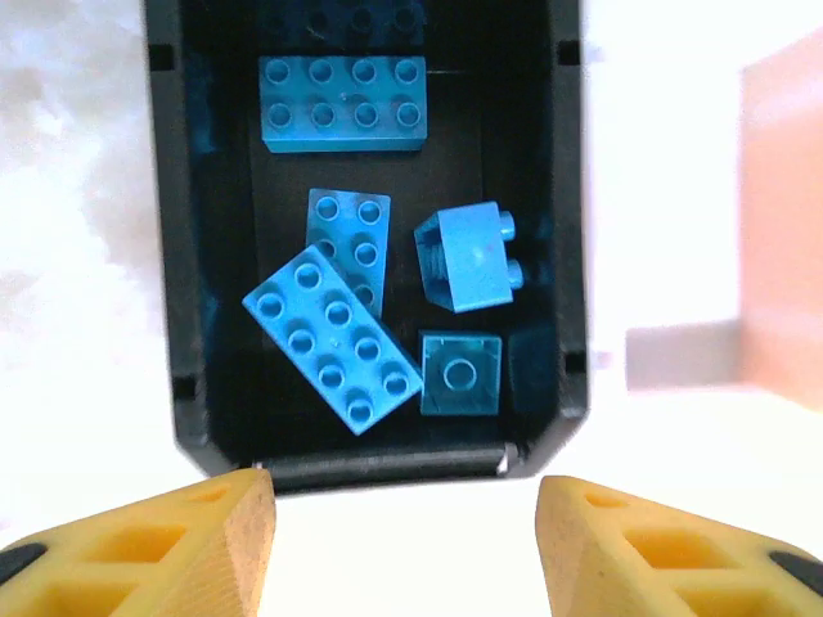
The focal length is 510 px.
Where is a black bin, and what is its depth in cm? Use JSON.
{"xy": [502, 57], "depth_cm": 18.4}
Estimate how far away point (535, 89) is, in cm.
15.4
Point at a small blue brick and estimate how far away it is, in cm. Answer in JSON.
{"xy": [461, 363], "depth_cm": 20.3}
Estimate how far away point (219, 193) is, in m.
0.163
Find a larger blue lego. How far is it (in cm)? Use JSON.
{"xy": [467, 270], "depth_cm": 15.7}
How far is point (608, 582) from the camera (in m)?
0.064
